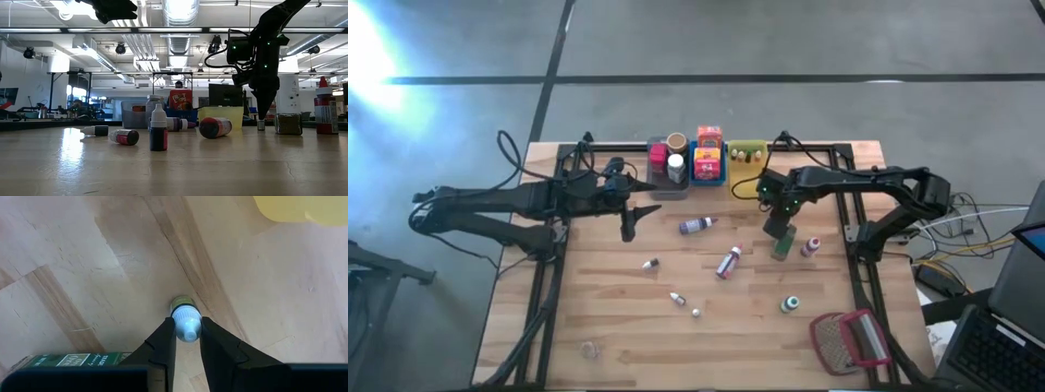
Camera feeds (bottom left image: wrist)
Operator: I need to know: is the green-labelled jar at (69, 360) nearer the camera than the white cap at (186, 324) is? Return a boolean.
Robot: False
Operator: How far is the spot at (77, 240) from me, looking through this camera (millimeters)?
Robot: It's 124 millimeters away.
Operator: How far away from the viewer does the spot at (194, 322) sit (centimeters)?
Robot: The camera is 10.0 centimeters from the spot at (194, 322).
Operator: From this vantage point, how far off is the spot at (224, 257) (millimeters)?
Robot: Depth: 131 millimeters.
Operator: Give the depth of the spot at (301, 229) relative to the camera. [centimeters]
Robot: Roughly 12.9 centimeters.
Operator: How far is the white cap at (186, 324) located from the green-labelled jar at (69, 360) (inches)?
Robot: Looks like 3.5 inches.
